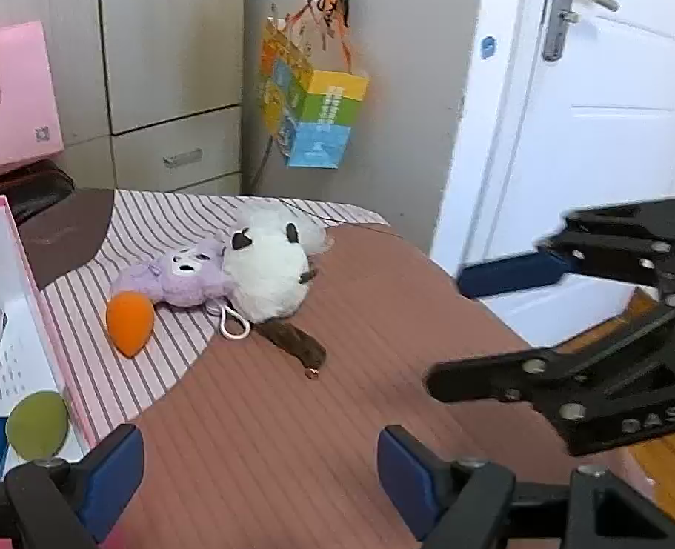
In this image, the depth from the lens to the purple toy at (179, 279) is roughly 45 centimetres.
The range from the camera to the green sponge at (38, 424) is 31 centimetres.
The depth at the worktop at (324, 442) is 38 centimetres.
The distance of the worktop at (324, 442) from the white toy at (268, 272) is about 14 centimetres.
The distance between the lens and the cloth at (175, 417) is 38 centimetres.
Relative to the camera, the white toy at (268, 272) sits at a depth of 44 centimetres.
